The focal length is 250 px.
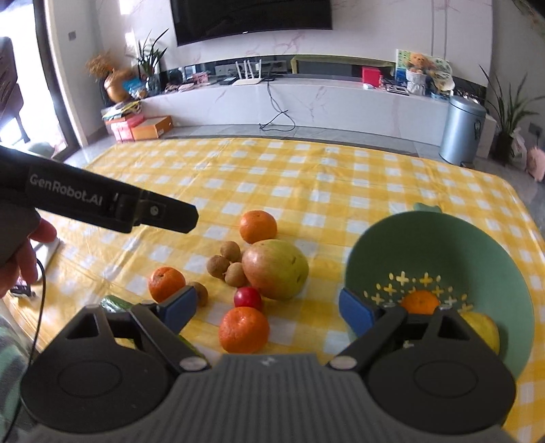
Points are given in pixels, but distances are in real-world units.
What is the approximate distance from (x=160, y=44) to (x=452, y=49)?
7.717 feet

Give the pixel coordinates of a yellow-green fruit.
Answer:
[484,329]

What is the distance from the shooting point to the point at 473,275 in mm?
216

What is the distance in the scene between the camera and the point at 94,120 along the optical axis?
2.185 metres

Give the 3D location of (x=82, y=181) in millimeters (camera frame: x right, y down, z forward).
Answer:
(-73, -19, 79)

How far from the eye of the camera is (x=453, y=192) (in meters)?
0.381

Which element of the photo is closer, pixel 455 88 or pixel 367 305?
pixel 367 305

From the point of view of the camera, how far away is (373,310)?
95 millimetres

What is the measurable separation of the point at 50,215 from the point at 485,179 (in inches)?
40.10

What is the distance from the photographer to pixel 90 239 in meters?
0.374

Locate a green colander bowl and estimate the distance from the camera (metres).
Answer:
(439, 252), 0.242 metres

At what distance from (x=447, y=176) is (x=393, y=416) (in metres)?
0.533

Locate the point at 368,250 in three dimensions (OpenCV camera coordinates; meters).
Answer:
(0.093, 0.020, 0.227)

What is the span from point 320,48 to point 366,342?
1942 millimetres

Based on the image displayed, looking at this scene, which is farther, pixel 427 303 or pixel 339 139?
pixel 339 139

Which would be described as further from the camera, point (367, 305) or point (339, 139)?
point (339, 139)

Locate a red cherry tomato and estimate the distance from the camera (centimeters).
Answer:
(248, 297), 25.1 centimeters

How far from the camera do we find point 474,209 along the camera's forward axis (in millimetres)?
340

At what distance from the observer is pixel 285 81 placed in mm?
1550

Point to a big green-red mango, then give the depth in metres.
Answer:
(275, 269), 0.237 metres

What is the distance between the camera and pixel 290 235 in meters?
0.338
